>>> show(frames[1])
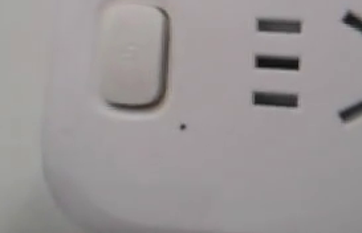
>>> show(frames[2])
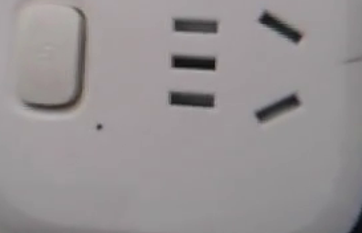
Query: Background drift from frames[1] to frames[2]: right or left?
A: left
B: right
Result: A
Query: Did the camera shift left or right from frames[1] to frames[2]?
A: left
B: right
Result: B
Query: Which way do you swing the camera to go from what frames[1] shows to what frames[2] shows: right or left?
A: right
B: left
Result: A
